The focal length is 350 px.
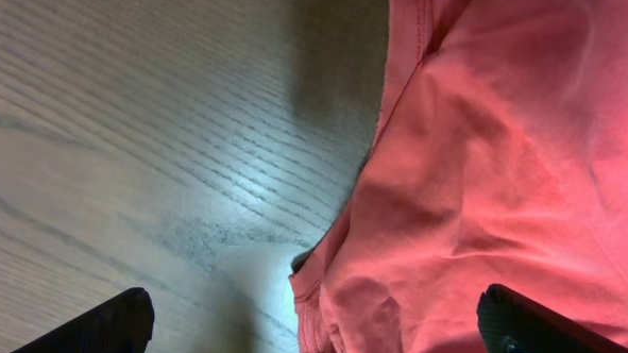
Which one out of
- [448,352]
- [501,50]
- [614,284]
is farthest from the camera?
[448,352]

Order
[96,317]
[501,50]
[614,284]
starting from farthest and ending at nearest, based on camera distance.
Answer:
[614,284], [501,50], [96,317]

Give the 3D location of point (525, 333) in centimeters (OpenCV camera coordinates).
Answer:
(4.6, 3.4, 7.4)

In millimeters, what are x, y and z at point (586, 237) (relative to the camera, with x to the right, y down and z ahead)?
(141, 32, 176)

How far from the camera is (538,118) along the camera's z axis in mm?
158

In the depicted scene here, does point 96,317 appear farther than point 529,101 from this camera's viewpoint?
No

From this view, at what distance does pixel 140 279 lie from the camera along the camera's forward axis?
0.224 metres

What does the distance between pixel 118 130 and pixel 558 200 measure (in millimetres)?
234

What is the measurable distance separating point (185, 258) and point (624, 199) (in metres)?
0.243

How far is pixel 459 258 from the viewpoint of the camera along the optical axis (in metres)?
0.190

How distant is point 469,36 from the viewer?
0.159 meters

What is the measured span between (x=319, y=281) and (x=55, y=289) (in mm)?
180

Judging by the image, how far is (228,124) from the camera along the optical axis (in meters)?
0.188

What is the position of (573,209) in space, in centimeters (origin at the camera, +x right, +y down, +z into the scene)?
(12.9, 1.7, 16.9)

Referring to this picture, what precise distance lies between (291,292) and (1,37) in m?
0.213

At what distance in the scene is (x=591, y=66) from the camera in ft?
0.498

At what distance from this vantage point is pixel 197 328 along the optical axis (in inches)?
9.20

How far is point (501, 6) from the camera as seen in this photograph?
0.156 meters

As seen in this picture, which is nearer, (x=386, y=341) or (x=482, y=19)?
(x=482, y=19)

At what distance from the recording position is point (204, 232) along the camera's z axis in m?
0.210

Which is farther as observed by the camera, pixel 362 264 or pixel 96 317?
pixel 362 264

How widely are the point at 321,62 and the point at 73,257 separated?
0.200 metres

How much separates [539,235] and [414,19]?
0.417 feet
